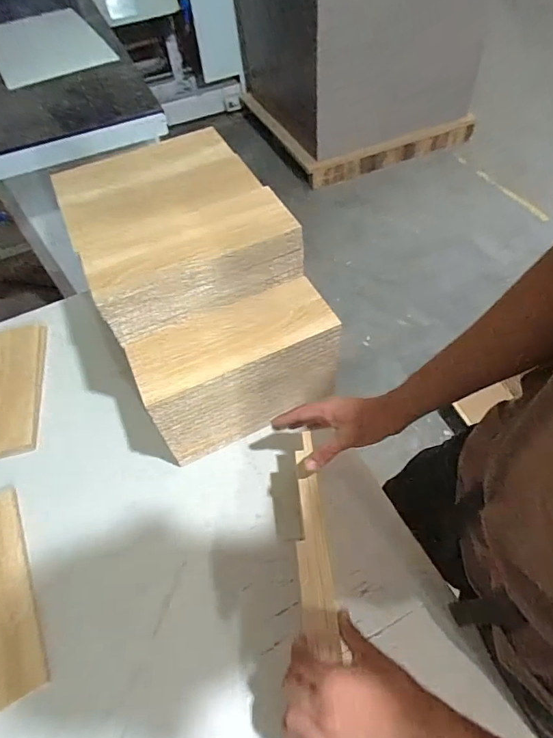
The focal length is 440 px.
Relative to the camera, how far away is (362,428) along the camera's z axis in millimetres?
559

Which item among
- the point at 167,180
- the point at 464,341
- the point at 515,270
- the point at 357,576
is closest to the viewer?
the point at 464,341

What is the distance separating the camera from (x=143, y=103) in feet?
4.022

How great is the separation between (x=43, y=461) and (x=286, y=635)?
47.5 cm

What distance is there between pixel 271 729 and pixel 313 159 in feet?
8.346

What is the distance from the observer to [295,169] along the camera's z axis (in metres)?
2.557

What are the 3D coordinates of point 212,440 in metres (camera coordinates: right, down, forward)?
(-0.104, 0.117, 0.719)

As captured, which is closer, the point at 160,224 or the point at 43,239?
the point at 160,224

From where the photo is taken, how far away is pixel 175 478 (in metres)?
0.721

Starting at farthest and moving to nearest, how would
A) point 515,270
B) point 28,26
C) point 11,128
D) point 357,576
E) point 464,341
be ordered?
point 515,270
point 28,26
point 11,128
point 357,576
point 464,341

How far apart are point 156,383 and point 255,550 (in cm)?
28.8

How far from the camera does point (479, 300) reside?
2.051 meters

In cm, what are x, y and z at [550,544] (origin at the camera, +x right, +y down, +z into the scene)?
(21.5, 13.8, 34.5)

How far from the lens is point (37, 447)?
747mm

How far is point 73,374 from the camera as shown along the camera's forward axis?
835mm

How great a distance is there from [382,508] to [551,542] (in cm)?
35.2

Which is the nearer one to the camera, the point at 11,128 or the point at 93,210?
the point at 93,210

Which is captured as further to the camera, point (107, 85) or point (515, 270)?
point (515, 270)

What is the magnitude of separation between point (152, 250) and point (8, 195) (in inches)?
42.73

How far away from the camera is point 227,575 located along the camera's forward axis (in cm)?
62.6

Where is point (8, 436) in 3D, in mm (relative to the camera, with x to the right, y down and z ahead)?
(-465, 118, 759)

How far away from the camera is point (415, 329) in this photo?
6.509 feet

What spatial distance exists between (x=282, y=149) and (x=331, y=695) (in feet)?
8.847
